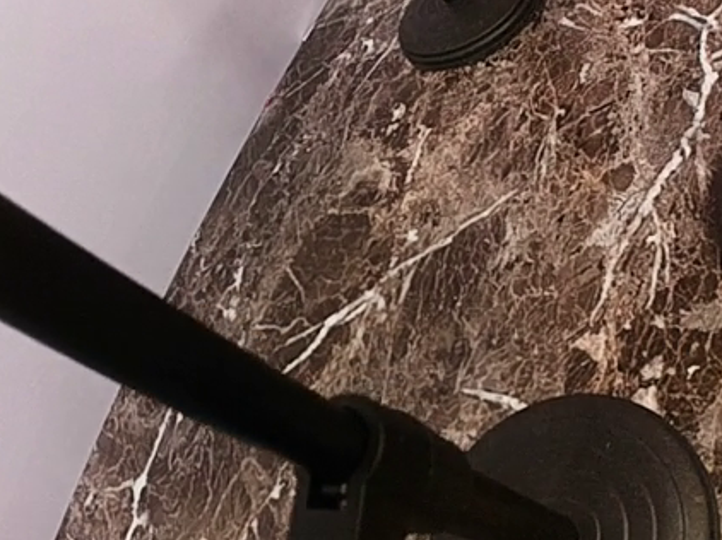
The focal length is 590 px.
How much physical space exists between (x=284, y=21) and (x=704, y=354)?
500 mm

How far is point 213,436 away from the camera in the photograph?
33.9 centimetres

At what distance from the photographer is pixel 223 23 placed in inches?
19.94

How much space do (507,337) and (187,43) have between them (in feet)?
1.288

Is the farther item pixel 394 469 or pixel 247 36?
pixel 247 36

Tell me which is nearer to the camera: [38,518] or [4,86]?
[4,86]

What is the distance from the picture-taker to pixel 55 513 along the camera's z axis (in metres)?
0.425

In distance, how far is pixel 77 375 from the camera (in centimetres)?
43.7

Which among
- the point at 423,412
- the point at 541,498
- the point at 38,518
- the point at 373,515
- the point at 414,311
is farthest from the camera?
the point at 38,518

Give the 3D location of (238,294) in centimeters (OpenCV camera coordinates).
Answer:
(-8.3, 1.7, 39.5)

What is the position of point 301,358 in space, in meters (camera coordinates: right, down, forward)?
(-0.033, 0.050, 0.328)

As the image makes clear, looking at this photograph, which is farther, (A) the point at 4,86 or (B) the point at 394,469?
(A) the point at 4,86

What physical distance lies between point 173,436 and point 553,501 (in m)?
0.260

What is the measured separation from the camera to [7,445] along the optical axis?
0.395 m

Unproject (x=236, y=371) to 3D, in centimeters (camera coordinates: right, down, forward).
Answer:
(-1.5, 1.3, 7.2)

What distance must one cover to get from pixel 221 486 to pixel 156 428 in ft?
0.293

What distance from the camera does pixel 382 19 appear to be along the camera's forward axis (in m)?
0.468

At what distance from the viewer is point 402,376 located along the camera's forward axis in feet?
0.920

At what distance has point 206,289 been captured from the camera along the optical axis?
42.3 centimetres

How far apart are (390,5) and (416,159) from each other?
20.0 cm

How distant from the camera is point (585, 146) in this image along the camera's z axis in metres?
0.280

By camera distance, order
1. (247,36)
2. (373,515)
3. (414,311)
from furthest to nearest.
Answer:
(247,36) → (414,311) → (373,515)

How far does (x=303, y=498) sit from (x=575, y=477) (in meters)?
0.136
